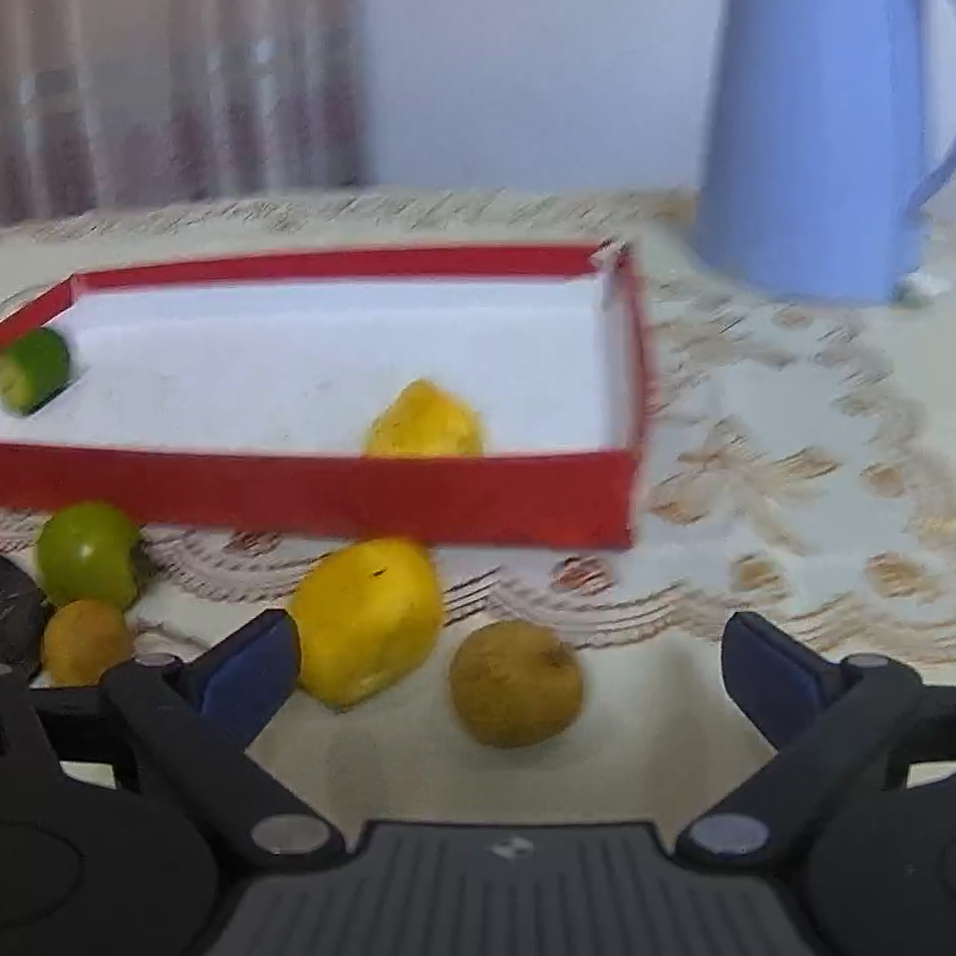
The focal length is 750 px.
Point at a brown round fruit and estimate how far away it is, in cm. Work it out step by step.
Location: (516, 682)
Edges: (449, 694), (584, 673)
Size in pixels = sqrt((584 - 449)**2 + (694 - 673)**2) = 137 px
Real size ~ 3.0 cm
Depth = focal length * real size / size in pixels = 750 * 3.0 / 137 = 16.4 cm
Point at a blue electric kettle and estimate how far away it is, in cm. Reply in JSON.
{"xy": [835, 113], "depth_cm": 36.2}
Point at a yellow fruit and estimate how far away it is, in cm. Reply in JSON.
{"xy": [365, 620], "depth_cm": 17.3}
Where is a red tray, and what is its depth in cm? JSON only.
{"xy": [253, 495], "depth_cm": 22.0}
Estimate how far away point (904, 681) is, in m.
0.08
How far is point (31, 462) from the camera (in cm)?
22.4
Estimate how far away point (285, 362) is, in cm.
33.7
